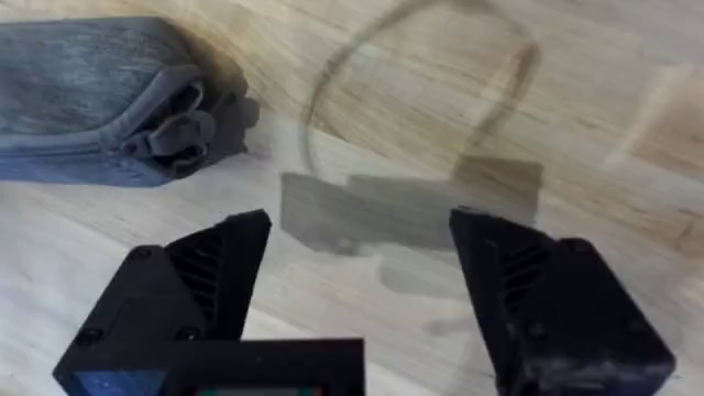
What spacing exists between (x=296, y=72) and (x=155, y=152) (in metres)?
0.08

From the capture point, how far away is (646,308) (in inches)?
8.10

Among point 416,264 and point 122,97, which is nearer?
point 122,97

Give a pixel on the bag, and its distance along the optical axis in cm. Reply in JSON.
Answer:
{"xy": [89, 100], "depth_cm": 18.0}

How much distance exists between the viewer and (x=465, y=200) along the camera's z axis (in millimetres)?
210

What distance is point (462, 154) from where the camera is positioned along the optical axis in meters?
0.20

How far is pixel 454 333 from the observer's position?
241 mm

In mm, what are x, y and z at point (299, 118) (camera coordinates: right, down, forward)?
(-31, -40, 218)

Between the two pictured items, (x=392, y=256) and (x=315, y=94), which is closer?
(x=315, y=94)

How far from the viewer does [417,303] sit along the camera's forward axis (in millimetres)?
240

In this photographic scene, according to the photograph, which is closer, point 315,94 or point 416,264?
point 315,94

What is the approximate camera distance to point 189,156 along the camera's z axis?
219 millimetres

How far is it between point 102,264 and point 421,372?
0.24m

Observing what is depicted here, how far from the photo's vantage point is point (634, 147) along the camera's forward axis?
18.2 cm

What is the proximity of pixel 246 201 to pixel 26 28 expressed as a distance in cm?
13.5

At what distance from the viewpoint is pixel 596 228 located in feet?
0.65

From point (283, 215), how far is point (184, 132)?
2.86 inches

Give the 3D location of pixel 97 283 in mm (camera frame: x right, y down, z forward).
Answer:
(-200, 70, 309)
